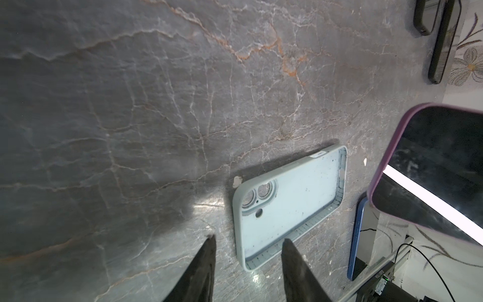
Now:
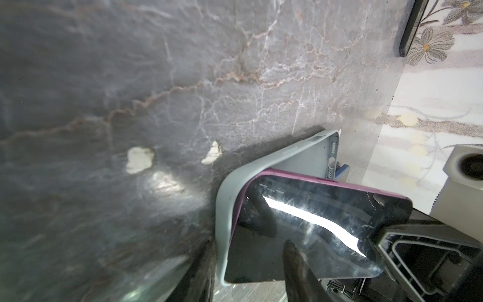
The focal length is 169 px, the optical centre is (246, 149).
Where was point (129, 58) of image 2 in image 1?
[237, 141]
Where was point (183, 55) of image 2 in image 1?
[255, 134]
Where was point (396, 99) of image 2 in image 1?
hidden
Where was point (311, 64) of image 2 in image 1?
[327, 119]
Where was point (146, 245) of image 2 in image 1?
[235, 226]
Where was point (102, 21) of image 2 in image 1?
[231, 131]
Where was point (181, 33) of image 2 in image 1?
[255, 126]
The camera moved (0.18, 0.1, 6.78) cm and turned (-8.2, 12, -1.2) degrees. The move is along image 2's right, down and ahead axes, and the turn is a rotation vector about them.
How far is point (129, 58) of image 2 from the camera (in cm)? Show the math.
In image 1: (237, 141)
Lens distortion: small, but non-square pixels can throw off triangulation
Depth by eye ≈ 4.8 cm
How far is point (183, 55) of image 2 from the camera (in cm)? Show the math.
In image 1: (255, 134)
Lens distortion: small, but non-square pixels can throw off triangulation
Depth by eye ≈ 5.7 cm
